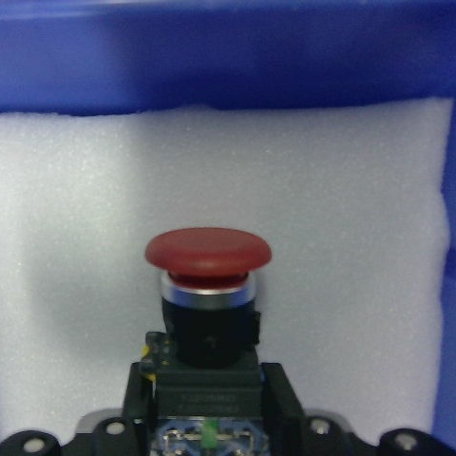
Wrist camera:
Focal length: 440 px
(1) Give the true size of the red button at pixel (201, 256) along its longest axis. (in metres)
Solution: 0.038 m
